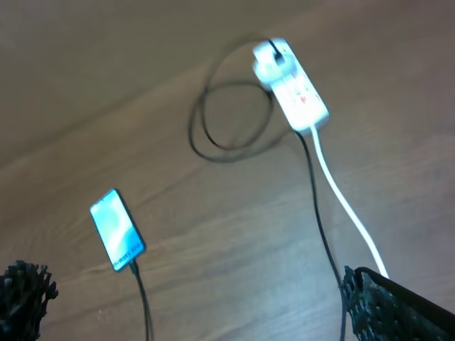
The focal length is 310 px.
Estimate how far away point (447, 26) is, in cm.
50.6
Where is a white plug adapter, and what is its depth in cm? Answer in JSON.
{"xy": [281, 72], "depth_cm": 54.0}
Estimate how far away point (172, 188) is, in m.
0.600
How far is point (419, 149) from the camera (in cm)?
45.0
